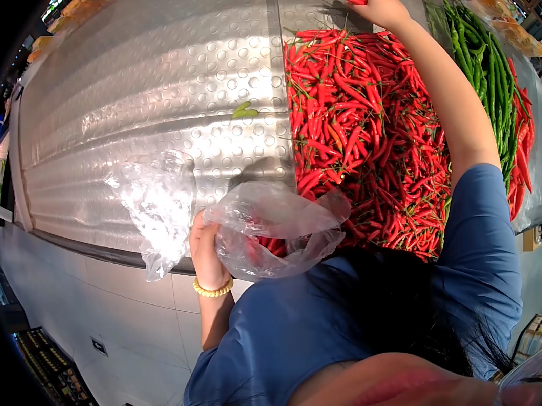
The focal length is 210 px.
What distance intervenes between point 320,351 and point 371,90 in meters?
0.389

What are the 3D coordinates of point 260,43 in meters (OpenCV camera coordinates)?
(-0.033, -0.319, 0.328)

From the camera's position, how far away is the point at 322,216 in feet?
0.986

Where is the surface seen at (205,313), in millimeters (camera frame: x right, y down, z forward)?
(-114, 183, 302)

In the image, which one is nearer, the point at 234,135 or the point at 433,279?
the point at 433,279

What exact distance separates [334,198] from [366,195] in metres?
0.080

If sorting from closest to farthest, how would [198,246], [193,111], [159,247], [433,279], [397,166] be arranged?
1. [433,279]
2. [198,246]
3. [397,166]
4. [193,111]
5. [159,247]

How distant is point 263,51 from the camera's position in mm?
336

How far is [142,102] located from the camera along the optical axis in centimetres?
37.8

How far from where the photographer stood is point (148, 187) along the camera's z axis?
1.420ft

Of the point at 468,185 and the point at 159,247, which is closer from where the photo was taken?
the point at 468,185

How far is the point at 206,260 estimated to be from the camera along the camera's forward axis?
264 millimetres

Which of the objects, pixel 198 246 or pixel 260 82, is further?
pixel 260 82

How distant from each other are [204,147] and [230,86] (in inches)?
5.44

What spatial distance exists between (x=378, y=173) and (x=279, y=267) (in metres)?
0.258

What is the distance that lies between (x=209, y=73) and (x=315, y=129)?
0.250m

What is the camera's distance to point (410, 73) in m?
0.288

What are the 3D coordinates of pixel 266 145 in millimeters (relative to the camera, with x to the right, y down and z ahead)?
(-12, -119, 419)

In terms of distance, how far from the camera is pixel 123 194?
0.415 metres

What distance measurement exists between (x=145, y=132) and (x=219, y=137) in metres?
0.192

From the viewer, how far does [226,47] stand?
0.330m

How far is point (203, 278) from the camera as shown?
0.906 ft

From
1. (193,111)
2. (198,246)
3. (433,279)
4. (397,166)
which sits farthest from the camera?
(193,111)
